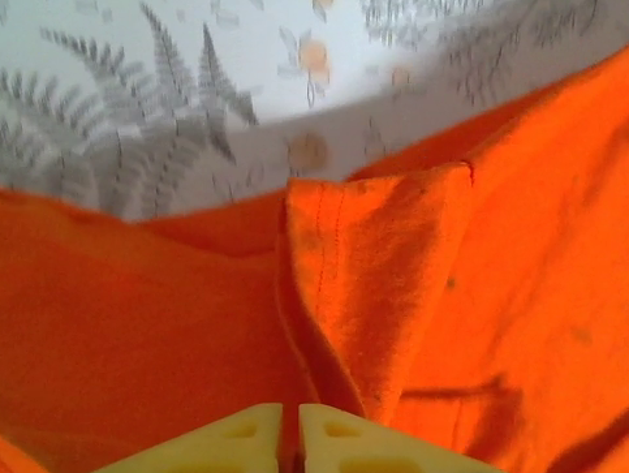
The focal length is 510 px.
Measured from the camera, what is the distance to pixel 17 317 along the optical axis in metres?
0.18

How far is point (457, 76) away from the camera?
248mm

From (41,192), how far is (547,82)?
9.56 inches

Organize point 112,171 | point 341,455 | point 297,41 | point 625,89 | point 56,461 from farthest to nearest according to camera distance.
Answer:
point 625,89
point 297,41
point 112,171
point 56,461
point 341,455

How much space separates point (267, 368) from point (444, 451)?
135mm

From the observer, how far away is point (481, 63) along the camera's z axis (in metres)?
0.25

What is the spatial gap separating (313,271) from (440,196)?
60mm

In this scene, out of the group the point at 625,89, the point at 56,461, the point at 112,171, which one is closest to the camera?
the point at 56,461

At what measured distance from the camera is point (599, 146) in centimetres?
25.9

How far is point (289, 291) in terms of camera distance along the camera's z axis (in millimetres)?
195

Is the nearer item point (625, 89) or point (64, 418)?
point (64, 418)

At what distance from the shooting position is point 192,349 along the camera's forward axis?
0.648 feet

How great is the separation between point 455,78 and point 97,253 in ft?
0.60

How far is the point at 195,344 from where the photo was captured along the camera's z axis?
0.650 ft

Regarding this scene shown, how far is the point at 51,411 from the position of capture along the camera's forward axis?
17.9 centimetres

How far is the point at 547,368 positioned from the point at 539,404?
0.69 inches

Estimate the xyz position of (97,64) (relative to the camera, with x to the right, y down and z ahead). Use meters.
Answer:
(-0.093, -0.074, 0.211)

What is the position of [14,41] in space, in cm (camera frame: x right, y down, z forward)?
(-12.5, -8.2, 20.3)

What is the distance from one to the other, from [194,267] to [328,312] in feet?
0.19

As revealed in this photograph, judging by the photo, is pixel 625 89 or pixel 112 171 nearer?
pixel 112 171

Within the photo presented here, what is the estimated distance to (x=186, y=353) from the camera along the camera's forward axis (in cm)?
19.7

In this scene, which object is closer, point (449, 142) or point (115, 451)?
point (115, 451)

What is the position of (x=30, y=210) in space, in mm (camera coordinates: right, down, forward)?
(-112, -10, 192)
